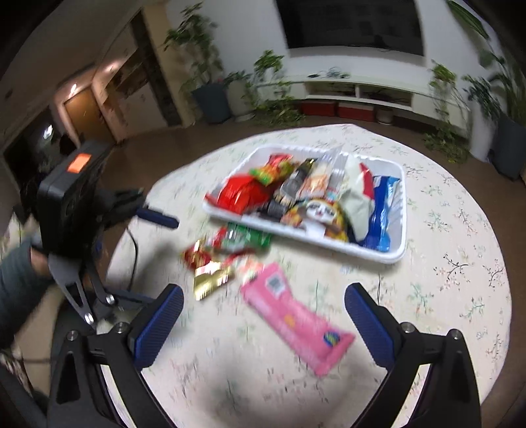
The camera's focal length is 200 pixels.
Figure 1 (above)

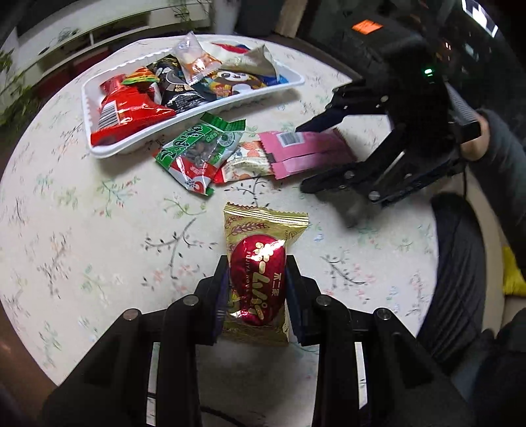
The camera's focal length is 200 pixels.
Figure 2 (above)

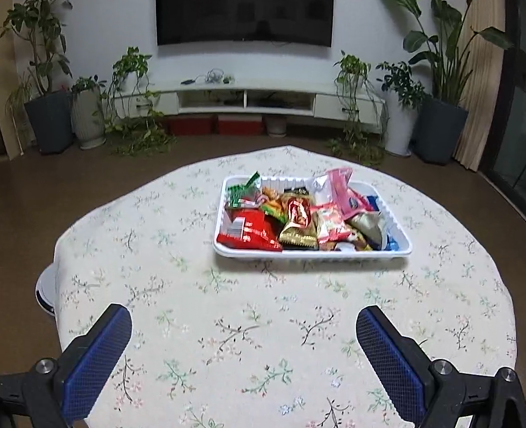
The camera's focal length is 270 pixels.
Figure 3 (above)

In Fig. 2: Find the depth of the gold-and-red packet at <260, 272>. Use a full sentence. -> The estimated depth of the gold-and-red packet at <260, 272> from the camera is 4.0 inches.
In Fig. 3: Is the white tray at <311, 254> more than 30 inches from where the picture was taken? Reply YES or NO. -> NO.
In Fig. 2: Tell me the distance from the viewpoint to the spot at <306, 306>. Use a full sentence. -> Measured from the camera, the spot at <306, 306> is 2.9 inches away.
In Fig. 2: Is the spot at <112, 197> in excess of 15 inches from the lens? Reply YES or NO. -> NO.
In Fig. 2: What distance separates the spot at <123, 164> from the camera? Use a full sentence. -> The range from the camera to the spot at <123, 164> is 7.1 inches.
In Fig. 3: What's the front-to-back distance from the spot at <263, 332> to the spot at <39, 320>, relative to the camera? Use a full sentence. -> From the viewpoint, the spot at <39, 320> is farther than the spot at <263, 332> by approximately 19.1 inches.
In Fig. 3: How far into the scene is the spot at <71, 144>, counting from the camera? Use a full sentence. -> The spot at <71, 144> has a depth from the camera of 82.5 inches.
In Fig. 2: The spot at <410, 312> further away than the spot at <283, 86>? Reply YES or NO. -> NO.
